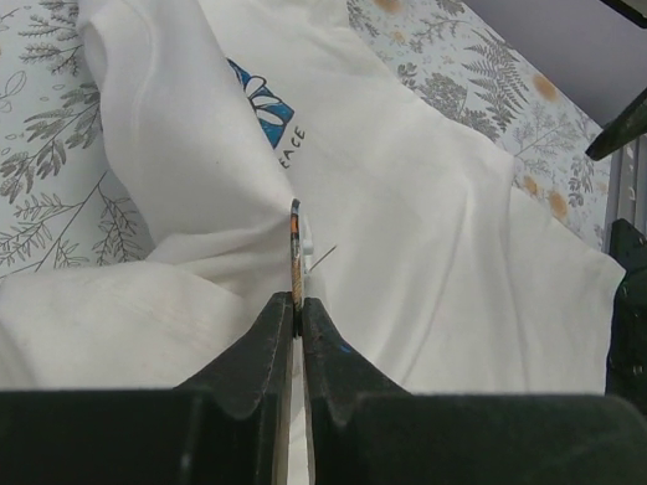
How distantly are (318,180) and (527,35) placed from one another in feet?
1.44

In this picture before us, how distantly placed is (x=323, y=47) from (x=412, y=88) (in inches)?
3.94

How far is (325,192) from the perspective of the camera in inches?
14.57

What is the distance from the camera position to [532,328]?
16.73 inches

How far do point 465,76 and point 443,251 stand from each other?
0.23 metres

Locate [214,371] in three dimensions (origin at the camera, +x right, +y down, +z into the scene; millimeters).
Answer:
(-19, 23, 85)

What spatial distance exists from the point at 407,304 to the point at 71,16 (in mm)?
312

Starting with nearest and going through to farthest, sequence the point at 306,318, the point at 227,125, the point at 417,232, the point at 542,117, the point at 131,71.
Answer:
the point at 306,318 < the point at 227,125 < the point at 131,71 < the point at 417,232 < the point at 542,117

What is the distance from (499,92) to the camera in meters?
0.56

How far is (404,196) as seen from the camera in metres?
0.41

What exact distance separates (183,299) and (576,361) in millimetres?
386

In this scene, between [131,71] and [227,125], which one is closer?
[227,125]

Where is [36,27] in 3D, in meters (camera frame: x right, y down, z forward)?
(-0.188, -0.141, 0.309)

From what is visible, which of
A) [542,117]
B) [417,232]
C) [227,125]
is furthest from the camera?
[542,117]

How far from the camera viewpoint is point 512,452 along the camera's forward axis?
0.03m

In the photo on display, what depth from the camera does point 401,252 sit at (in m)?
0.38

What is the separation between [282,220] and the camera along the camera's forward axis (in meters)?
0.18

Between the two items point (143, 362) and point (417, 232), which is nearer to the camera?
point (143, 362)

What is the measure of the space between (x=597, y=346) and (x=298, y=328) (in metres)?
0.43

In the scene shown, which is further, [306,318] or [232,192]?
[232,192]

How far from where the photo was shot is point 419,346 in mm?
355

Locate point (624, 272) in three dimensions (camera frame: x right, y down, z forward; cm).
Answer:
(31.0, 3.1, 51.2)

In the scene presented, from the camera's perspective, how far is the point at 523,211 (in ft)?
1.59
